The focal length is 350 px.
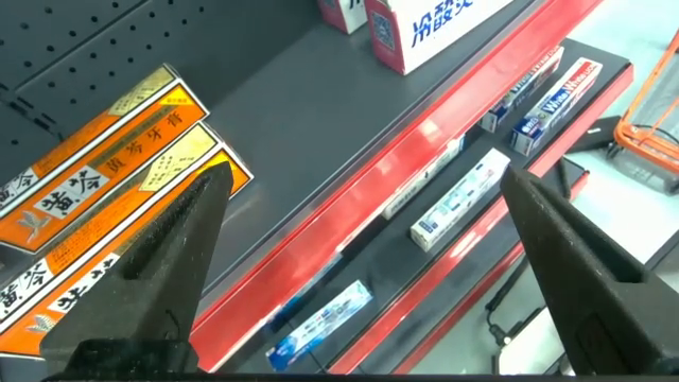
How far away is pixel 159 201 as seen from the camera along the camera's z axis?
23.0 centimetres

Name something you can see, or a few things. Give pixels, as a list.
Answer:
- orange boxes [96,169]
- orange cart [653,126]
